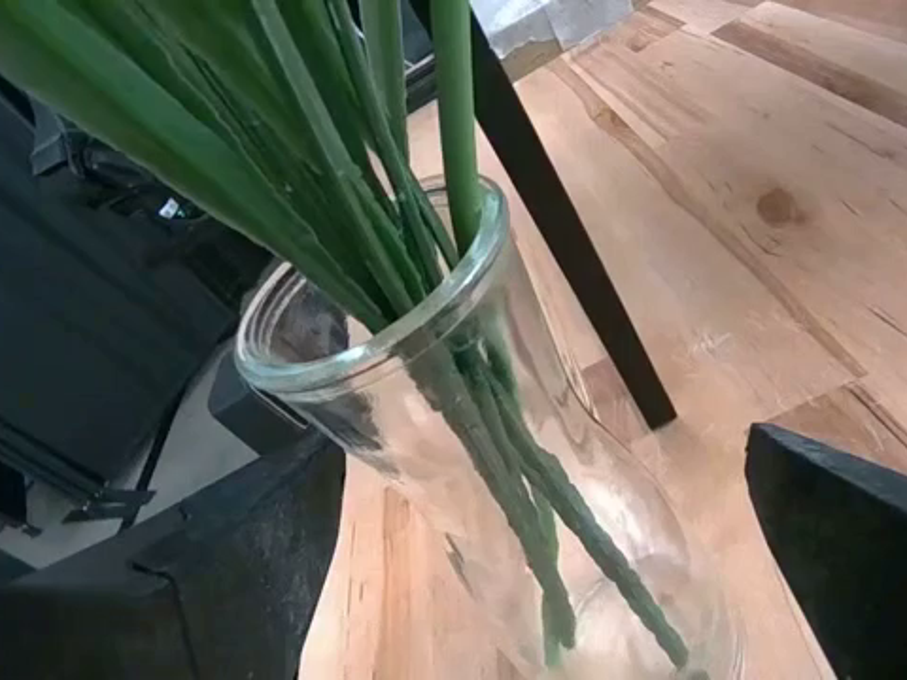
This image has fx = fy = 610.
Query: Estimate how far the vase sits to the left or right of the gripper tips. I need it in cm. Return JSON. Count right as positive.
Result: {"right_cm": -1.9}
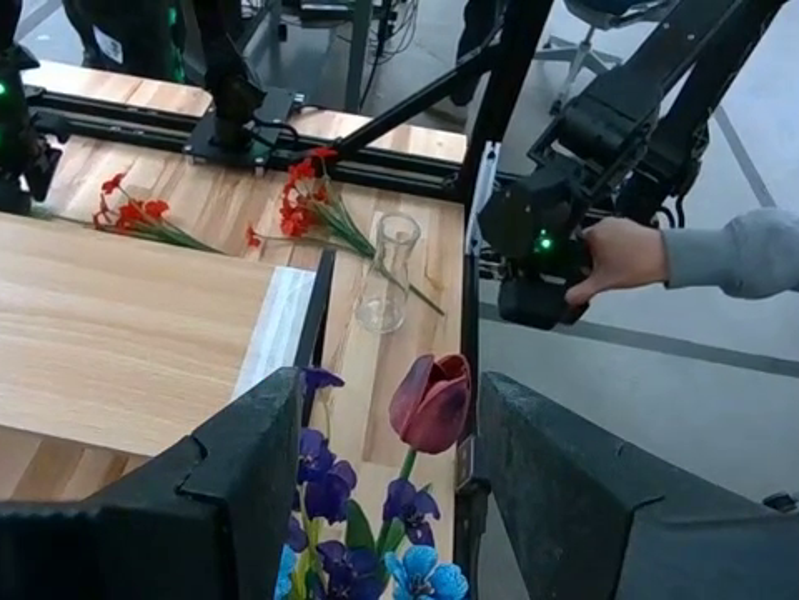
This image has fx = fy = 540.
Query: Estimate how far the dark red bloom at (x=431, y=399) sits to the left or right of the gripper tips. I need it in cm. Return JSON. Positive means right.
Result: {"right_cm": 2.6}
